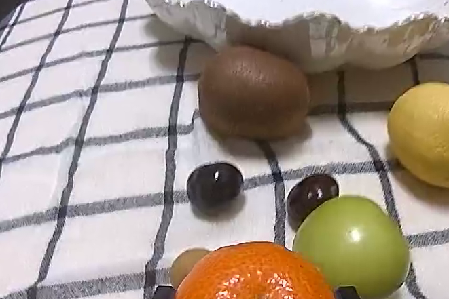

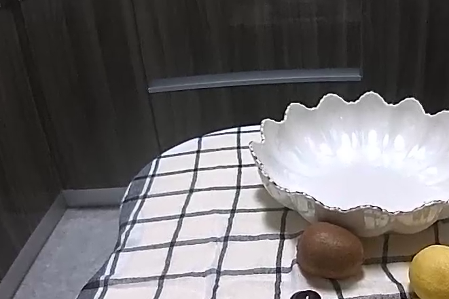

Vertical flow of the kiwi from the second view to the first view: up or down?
up
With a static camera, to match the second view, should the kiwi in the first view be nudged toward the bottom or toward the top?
toward the bottom
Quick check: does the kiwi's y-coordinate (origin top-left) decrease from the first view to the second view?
no
